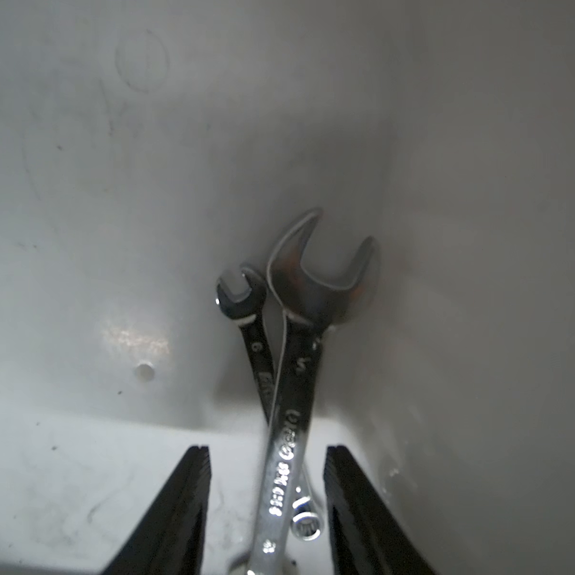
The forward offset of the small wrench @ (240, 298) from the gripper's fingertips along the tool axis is 0.6 inches.
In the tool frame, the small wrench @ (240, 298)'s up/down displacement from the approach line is 1.7 inches up.
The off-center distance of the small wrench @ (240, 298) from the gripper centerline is 0.1 inches to the left.
